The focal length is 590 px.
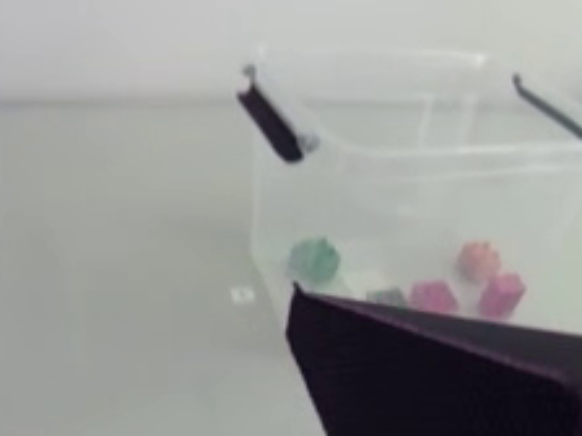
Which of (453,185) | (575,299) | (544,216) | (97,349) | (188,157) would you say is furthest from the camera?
(188,157)

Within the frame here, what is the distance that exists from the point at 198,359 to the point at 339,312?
1.095ft

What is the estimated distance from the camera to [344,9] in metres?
0.79

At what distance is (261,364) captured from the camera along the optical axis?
16.50 inches

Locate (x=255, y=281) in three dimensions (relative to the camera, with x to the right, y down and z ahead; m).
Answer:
(-0.028, 0.053, 0.495)

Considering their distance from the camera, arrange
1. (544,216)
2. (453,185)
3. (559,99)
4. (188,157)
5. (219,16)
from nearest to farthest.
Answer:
(453,185)
(544,216)
(559,99)
(188,157)
(219,16)

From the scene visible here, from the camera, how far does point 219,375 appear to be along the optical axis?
0.40 metres

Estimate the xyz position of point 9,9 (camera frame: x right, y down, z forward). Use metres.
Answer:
(-0.340, -0.261, 0.634)

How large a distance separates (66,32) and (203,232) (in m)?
0.35

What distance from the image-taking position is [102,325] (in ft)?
1.37

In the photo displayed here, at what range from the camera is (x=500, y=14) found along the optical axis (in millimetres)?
874

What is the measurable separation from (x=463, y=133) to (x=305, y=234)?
9.71 inches

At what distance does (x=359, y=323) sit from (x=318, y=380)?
0.02 meters

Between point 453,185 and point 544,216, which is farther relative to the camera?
point 544,216

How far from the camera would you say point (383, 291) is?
0.42 metres

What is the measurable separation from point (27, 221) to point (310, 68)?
0.29 meters

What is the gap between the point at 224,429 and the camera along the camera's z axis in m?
0.36

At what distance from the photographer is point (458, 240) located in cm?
40.6

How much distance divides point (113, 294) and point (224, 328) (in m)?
0.09

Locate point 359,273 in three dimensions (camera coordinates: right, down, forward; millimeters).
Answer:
(48, 38, 405)

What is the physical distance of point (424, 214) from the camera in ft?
1.23

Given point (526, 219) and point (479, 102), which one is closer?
point (526, 219)

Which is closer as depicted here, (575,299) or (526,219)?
(526,219)
